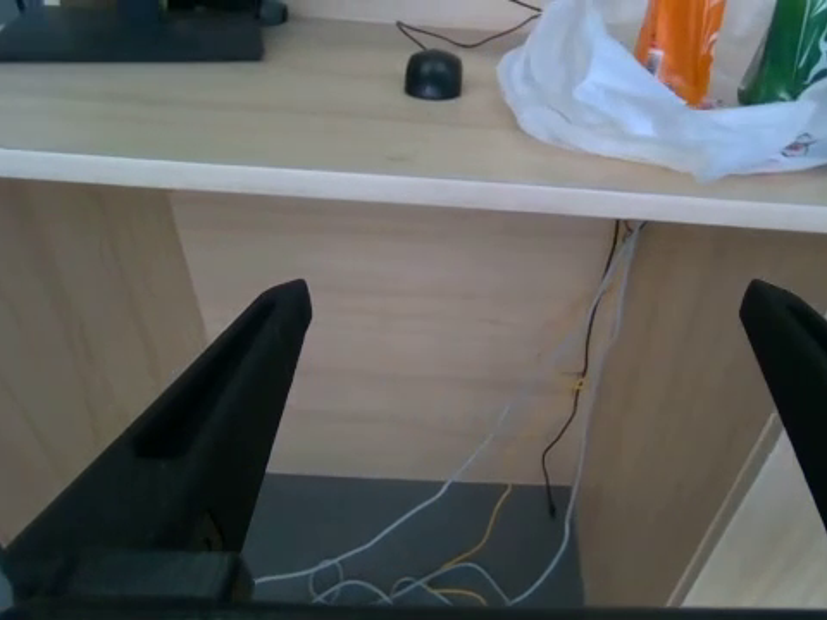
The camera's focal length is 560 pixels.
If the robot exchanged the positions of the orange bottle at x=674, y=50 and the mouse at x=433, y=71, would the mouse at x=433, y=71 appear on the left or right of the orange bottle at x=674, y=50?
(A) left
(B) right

B

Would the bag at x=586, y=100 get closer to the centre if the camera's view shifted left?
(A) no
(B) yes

A

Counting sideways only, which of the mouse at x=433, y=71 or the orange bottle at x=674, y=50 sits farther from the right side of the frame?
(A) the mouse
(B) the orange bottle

A

